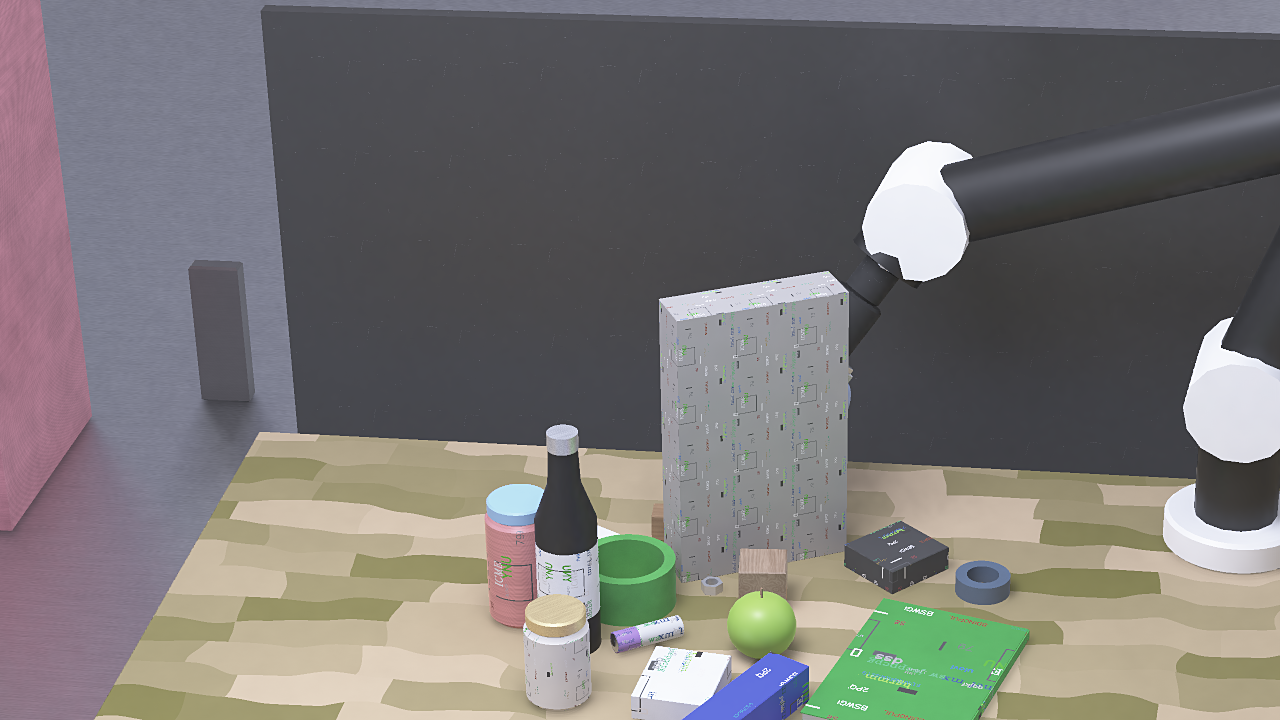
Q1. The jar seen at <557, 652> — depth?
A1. 8.4 ft

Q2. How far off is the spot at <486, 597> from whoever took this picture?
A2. 9.2 ft

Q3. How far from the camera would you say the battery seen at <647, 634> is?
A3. 8.8 ft

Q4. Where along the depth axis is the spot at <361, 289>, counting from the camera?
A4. 10.6 ft

